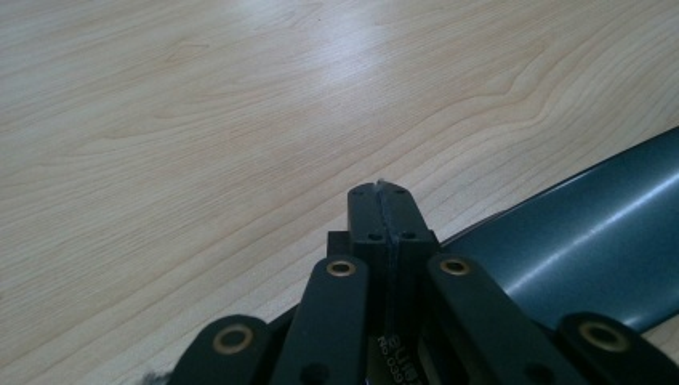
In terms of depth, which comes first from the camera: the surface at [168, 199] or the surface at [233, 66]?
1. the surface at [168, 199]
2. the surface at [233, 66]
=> 1.
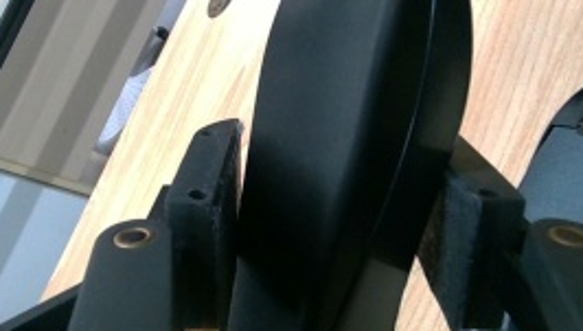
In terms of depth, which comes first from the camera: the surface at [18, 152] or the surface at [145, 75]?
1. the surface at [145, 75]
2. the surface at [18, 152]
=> 2.
